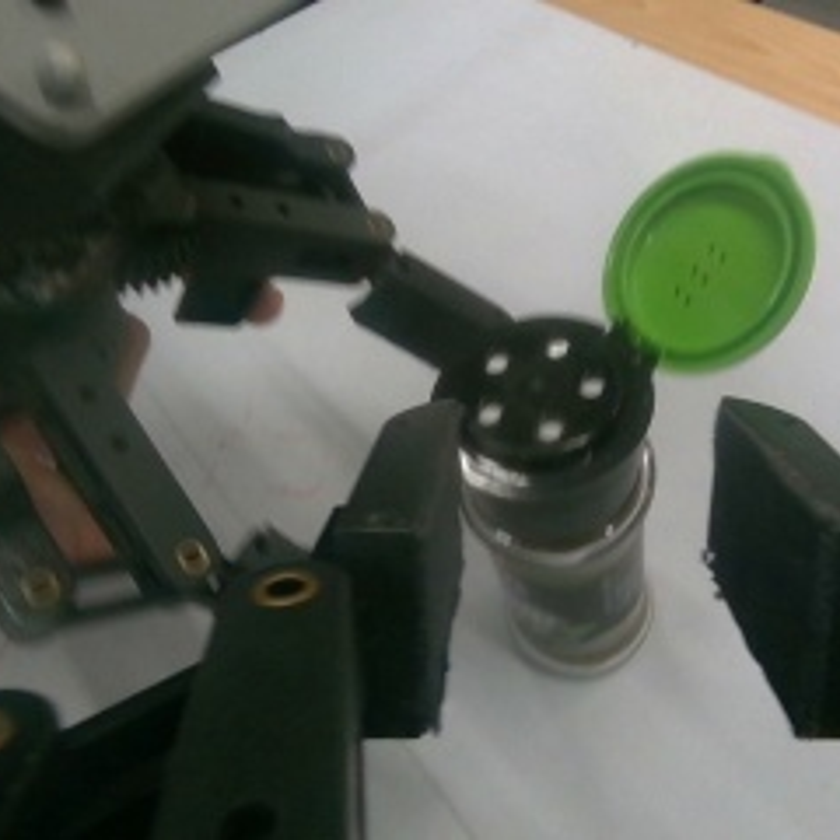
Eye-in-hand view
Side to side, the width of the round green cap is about 3.8 centimetres.
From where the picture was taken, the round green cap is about 13.7 centimetres away.
